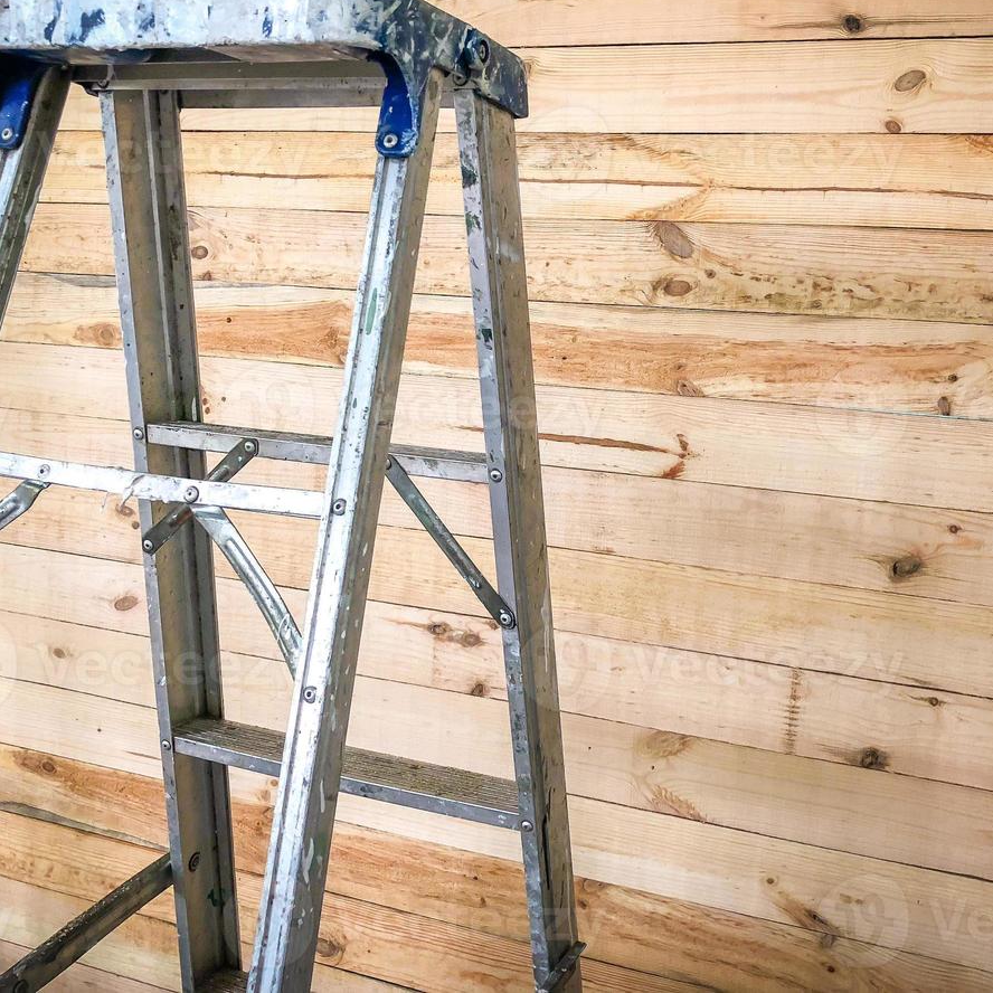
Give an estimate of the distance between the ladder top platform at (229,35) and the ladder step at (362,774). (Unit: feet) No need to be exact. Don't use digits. Two feet.
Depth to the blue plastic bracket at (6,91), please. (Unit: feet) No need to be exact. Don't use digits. Four feet.
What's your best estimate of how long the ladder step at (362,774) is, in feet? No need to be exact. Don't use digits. One foot.
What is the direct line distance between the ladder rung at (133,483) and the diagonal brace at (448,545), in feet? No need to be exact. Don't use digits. One foot.
